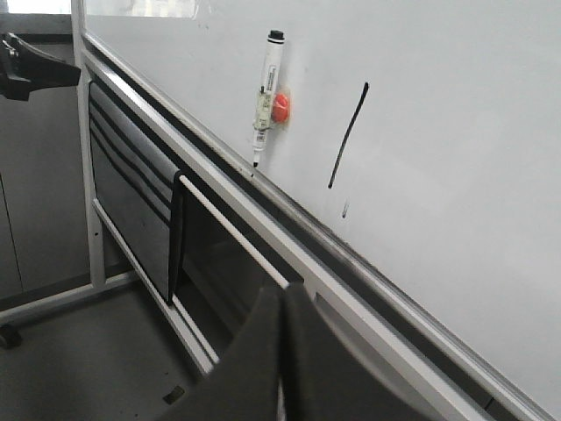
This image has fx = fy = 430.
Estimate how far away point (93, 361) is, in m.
1.183
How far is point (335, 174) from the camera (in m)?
0.384
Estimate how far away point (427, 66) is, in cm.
29.4
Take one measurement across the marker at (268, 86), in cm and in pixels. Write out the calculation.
Physical size ≈ 13.6 cm
Endpoints: (255, 167), (277, 31)
Apparent size = sqrt((277 - 255)^2 + (167 - 31)^2) = 138 px
